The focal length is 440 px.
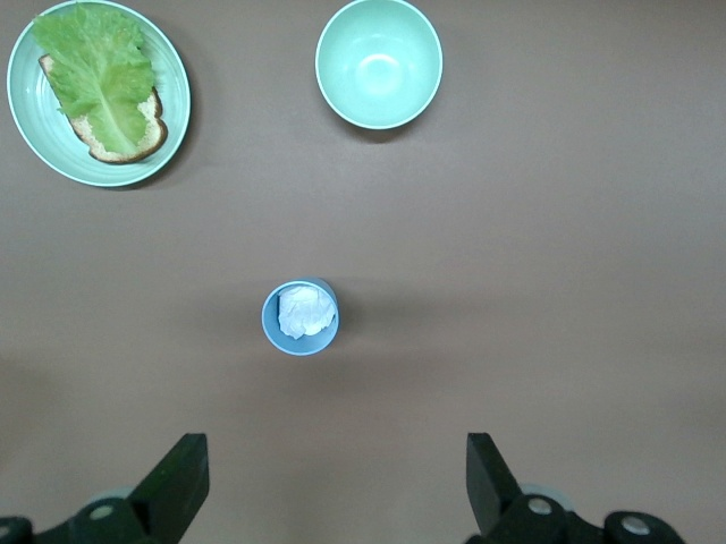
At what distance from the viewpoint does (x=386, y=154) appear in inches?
20.80

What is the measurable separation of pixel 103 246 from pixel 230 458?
31.7 cm

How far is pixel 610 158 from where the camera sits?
53.5cm

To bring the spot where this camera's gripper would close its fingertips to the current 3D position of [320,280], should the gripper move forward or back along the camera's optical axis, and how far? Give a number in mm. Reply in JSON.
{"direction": "forward", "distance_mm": 372}

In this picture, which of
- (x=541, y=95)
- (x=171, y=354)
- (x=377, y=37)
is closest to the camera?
(x=377, y=37)

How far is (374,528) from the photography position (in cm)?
60.4

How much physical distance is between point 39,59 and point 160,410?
43.8 cm

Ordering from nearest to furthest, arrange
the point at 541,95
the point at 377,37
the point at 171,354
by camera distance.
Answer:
the point at 377,37, the point at 541,95, the point at 171,354

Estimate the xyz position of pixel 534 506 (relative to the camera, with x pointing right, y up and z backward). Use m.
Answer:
(0.040, -0.054, -0.103)

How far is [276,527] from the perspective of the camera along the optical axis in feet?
1.970

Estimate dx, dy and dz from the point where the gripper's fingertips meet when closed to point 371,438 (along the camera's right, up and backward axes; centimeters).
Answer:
(1.7, -15.2, -41.9)

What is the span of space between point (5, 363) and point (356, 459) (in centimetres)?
46.9

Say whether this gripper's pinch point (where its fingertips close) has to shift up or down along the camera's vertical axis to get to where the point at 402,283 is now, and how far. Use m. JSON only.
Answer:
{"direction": "up", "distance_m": 0.054}

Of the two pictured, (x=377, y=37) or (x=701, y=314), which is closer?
(x=377, y=37)

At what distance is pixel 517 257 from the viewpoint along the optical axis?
55.1 centimetres

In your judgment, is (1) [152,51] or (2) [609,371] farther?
(2) [609,371]

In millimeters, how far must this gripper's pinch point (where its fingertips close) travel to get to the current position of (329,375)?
412

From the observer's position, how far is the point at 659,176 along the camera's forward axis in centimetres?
54.0

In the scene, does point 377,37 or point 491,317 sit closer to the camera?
point 377,37

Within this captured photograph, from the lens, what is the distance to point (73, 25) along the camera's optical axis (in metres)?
0.470

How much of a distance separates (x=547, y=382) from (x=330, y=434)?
0.966 ft

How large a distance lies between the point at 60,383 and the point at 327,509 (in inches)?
15.25

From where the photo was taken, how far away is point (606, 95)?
524 millimetres

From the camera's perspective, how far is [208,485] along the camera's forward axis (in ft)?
0.490

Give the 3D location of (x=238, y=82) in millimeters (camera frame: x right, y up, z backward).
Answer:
(-150, 228, -512)

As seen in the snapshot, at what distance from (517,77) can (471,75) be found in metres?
0.056

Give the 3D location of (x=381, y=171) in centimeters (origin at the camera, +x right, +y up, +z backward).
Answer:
(1.8, 12.7, -53.1)
